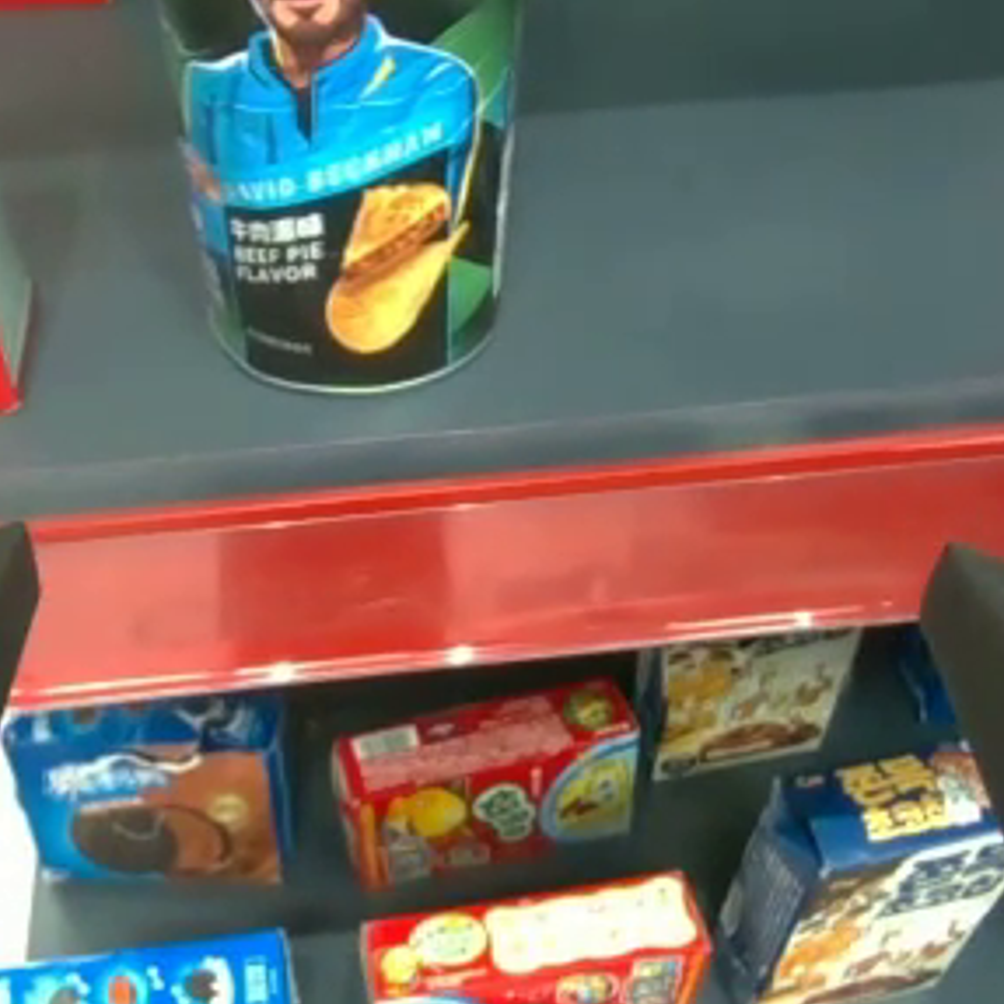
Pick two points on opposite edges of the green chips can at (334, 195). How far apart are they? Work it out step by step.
Physical span ≈ 5.9 cm
Endpoints: (194, 195), (505, 195)
Apparent span = 505 − 194 = 311 px
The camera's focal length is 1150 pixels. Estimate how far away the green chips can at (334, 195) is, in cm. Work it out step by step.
Distance from the camera = focal length × physical span / apparent span = 1150 × 5.9 / 311 = 21.8 cm
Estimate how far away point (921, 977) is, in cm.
52.3
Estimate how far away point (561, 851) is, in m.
0.589
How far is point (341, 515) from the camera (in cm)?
22.0
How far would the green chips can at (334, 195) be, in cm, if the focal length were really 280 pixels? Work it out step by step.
Distance from the camera = focal length × physical span / apparent span = 280 × 5.9 / 311 = 5.3 cm
